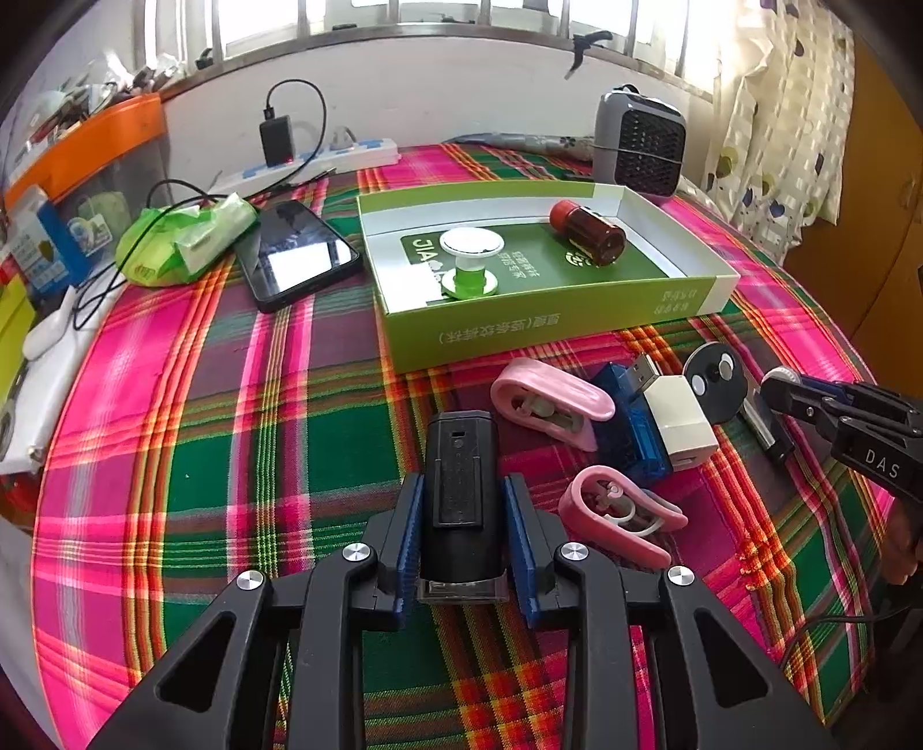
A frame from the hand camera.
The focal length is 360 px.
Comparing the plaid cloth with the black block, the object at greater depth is the plaid cloth.
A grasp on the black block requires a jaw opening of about 24 millimeters.
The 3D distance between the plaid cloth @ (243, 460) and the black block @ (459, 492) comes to 98 millimeters.
